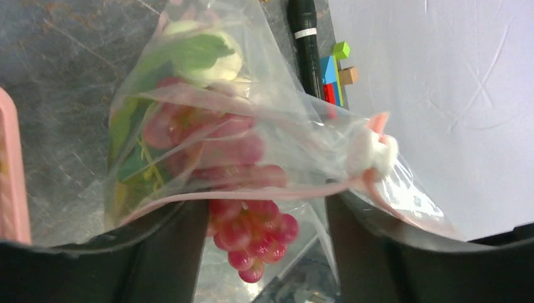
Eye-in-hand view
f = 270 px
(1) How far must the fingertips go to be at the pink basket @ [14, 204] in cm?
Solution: Measured at the fingertips, my distance to the pink basket is 14.3 centimetres.
